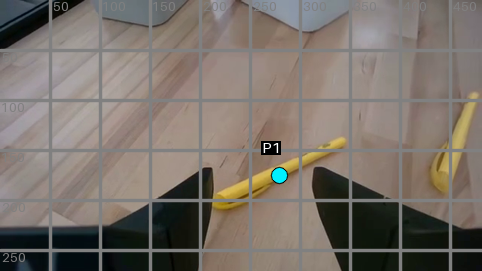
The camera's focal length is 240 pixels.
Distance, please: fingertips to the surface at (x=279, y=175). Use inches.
4.2 inches from the fingertips.
